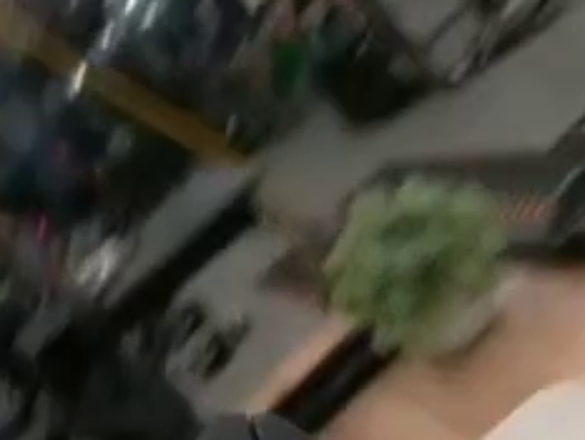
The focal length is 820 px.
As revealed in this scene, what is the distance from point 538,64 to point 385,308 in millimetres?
4204

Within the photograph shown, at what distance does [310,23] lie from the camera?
18.074 feet

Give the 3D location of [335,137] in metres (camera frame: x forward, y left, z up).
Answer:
(5.811, -0.269, 0.556)

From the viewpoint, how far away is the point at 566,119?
3.666m

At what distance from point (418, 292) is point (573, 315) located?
0.116 meters

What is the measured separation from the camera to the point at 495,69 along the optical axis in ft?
16.609

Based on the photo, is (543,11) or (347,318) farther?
(543,11)

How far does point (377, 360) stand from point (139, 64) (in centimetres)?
467.7

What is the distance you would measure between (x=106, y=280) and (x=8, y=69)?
3.591 metres

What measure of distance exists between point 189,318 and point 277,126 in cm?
513.8

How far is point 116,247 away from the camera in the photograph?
1434mm

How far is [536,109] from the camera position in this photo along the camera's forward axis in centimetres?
402.8

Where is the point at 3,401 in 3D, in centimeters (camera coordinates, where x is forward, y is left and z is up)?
(54.2, 20.3, -12.7)

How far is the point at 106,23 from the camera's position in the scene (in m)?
5.058

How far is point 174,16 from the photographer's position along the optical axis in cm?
520.8

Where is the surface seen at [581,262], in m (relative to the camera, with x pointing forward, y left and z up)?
(0.704, -0.233, -0.037)

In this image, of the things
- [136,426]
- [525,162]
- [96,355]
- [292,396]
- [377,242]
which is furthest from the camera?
[525,162]

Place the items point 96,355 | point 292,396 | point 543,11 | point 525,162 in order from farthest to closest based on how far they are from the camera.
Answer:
point 543,11, point 525,162, point 292,396, point 96,355

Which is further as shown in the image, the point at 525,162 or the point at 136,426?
the point at 525,162

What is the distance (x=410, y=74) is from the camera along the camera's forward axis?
5736 mm

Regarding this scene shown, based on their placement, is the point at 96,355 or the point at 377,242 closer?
the point at 96,355

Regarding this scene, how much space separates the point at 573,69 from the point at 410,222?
3.735 meters

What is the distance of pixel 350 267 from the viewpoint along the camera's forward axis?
26.91 inches
